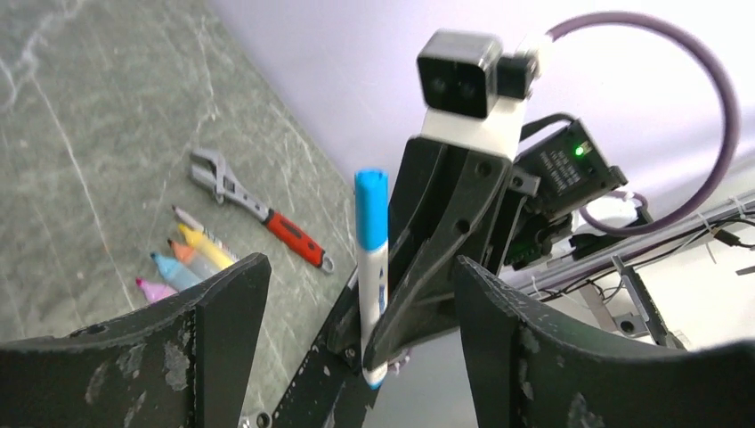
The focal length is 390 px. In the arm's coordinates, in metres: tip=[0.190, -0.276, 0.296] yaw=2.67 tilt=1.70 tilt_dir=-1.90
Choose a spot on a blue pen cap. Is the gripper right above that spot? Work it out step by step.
Blue pen cap: at (370, 178)
Spot straight below the gripper: (360, 261)
Gap right in the image ≈ -0.020 m, ignoring height (the point only appears right of the landing spot because of the viewpoint)
Gap up in the image ≈ 0.011 m
Image right, in the arm's axes = (cos(yaw), sin(yaw)) = (cos(2.67), sin(2.67)) = (-0.891, 0.454)
Image up, in the arm's axes = (-sin(yaw), cos(yaw)) = (-0.454, -0.891)
Move = gap right · image right + gap up · image up = -0.020 · (-0.891, 0.454) + 0.011 · (-0.454, -0.891) = (0.013, -0.019) m
Goal = tip + move = (0.190, -0.276) + (0.013, -0.019) = (0.203, -0.295) m
Length of the move = √(0.013² + (-0.019)²) = 0.023 m
Lined up (within 0.02 m)? 0.023 ≥ 0.02, so no
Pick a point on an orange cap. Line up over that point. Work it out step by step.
Orange cap: at (182, 250)
Spot straight below the gripper: (360, 261)
Gap right in the image ≈ -0.002 m
Gap up in the image ≈ 0.178 m
Image right, in the arm's axes = (cos(yaw), sin(yaw)) = (cos(2.67), sin(2.67)) = (-0.891, 0.454)
Image up, in the arm's axes = (-sin(yaw), cos(yaw)) = (-0.454, -0.891)
Move = gap right · image right + gap up · image up = -0.002 · (-0.891, 0.454) + 0.178 · (-0.454, -0.891) = (-0.079, -0.160) m
Goal = tip + move = (0.190, -0.276) + (-0.079, -0.160) = (0.111, -0.436) m
Length of the move = √((-0.079)² + (-0.160)²) = 0.178 m
Already lined up (within 0.02 m)? 0.178 ≥ 0.02, so no
